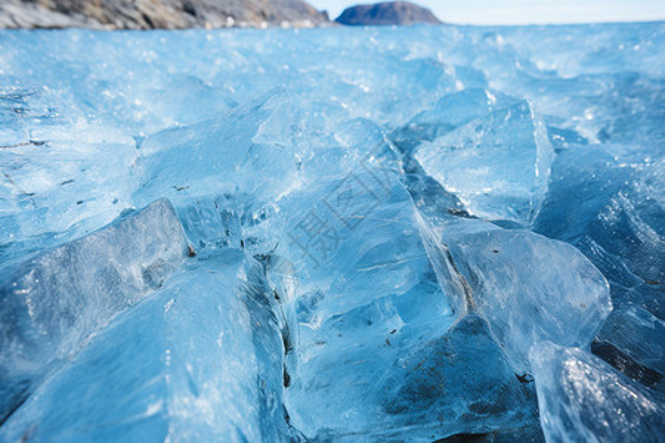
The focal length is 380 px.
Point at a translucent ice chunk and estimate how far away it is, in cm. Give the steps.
Location: (528, 287)
Endpoints: (435, 226), (596, 331)
Span in the image = √((596 − 435)² + (331 − 226)²) = 192 px
Actual span ≈ 40.0 cm
Depth = focal length × actual span ÷ span in the image = 380 × 40.0 ÷ 192 = 79.2 cm
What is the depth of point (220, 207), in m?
1.015
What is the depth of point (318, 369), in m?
0.741
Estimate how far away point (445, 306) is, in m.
0.697
